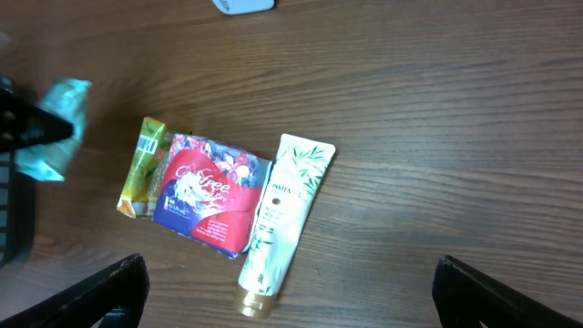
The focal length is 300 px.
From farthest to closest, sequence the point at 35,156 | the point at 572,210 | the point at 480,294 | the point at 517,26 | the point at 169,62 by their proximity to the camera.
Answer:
the point at 169,62, the point at 35,156, the point at 517,26, the point at 572,210, the point at 480,294

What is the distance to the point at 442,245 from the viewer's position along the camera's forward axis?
1.024 feet

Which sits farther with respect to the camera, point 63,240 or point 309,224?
point 63,240

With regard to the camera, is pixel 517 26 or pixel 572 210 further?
pixel 517 26

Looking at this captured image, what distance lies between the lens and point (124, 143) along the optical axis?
1.578 ft

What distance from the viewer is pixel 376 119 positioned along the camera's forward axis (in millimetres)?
352

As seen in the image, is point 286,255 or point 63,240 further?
point 63,240

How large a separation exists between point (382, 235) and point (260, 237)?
13.8 centimetres

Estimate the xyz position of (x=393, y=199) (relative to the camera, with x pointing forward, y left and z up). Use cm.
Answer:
(33.4, -11.9, -4.2)

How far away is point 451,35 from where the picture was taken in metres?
0.34

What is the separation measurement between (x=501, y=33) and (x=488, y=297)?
1.169 ft

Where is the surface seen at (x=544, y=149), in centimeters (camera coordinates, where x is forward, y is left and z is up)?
(29.3, -25.6, 1.3)

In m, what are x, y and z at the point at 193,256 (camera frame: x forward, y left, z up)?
(0.411, 0.133, -0.131)

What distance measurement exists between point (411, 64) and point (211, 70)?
0.909ft

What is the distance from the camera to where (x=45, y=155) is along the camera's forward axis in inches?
13.54

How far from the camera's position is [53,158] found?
34.9 centimetres

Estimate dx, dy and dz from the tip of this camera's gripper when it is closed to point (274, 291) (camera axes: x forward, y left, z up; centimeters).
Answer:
(23.8, 1.6, -11.0)

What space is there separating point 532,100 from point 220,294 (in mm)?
426

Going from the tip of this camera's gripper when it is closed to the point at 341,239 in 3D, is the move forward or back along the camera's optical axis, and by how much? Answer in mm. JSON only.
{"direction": "forward", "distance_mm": 253}

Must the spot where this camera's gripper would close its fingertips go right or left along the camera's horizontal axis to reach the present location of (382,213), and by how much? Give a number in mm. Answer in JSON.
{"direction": "right", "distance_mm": 107}

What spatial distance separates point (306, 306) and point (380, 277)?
95 millimetres

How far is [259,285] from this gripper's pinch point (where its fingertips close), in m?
0.25

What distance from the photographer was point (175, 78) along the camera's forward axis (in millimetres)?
463

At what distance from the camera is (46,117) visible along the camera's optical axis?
12.96 inches

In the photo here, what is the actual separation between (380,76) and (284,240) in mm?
228

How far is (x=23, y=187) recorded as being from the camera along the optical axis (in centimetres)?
52.1

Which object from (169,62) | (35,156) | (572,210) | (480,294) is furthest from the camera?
(169,62)
